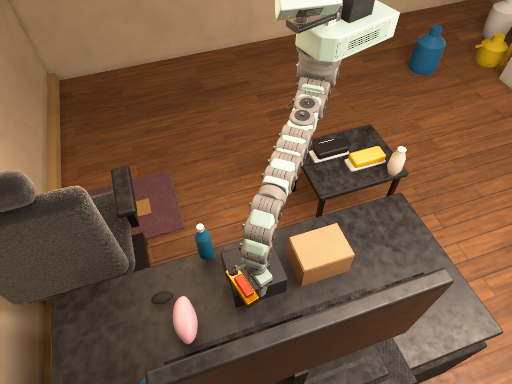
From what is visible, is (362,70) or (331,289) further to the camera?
(362,70)

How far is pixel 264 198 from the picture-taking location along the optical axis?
1069 mm

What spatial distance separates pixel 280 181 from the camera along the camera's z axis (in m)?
1.10

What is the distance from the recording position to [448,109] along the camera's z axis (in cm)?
334.5

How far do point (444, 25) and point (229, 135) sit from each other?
9.672ft

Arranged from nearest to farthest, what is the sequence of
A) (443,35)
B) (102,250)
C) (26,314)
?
(102,250) → (26,314) → (443,35)

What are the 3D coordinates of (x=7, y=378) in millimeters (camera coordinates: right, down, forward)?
(-1101, 826, 1651)

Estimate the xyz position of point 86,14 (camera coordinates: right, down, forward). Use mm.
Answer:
(-1512, -1583, 3324)

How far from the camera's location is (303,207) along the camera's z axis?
2707 millimetres

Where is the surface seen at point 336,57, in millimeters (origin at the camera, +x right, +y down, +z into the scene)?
(264, -441, 1223)

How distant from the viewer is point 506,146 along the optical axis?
3.05 m

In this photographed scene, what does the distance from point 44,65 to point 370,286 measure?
140.25 inches

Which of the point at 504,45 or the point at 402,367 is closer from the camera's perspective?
the point at 402,367

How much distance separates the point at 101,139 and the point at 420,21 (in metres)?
3.72

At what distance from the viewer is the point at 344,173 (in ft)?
7.49

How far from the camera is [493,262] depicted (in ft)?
7.93

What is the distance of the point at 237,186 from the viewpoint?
111.61 inches

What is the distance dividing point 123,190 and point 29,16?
2380 millimetres

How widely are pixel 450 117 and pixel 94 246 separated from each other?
307.8 cm

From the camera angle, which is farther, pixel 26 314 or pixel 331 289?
pixel 26 314

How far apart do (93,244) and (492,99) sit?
357.6 centimetres

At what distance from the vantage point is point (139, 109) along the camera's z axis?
3404 mm

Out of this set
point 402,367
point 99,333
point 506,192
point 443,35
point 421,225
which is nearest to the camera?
point 402,367
